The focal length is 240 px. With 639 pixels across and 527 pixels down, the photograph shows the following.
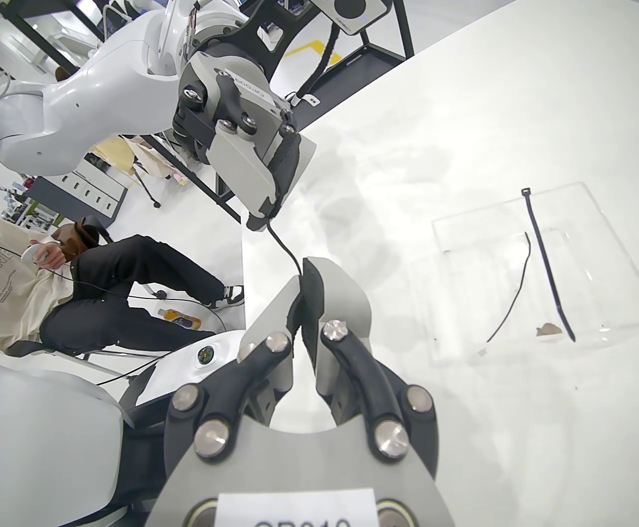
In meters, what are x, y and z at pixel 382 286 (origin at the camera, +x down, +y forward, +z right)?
(0.020, 0.215, 0.068)

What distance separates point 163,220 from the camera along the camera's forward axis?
82.46 inches

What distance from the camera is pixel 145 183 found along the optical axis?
278.0cm

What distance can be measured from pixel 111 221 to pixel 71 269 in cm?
257.7

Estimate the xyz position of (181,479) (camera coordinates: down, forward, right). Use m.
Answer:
(0.048, 0.052, -0.028)

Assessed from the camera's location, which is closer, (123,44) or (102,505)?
(123,44)

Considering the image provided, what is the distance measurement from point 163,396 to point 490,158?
2.652 feet

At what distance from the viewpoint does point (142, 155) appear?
6.699 feet

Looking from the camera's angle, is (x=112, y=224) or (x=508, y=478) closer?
(x=508, y=478)

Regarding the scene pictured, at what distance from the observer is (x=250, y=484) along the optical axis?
0.05 m

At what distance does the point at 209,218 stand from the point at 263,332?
5.930 feet

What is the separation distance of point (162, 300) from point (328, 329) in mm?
1568

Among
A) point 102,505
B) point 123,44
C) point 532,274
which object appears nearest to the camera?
point 532,274

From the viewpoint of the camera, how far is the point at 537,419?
127 mm

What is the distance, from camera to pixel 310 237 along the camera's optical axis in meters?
0.29

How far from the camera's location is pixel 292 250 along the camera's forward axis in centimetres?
29.4

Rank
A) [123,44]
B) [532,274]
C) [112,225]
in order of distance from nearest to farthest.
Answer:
[532,274] → [123,44] → [112,225]

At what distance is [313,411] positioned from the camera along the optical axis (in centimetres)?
19.8

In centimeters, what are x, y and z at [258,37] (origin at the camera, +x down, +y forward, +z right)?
(-17.3, 16.7, -3.6)

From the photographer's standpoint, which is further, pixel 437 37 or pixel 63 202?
pixel 63 202

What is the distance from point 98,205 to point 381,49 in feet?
10.79

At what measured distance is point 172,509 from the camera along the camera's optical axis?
0.05m

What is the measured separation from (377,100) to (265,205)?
0.33 m
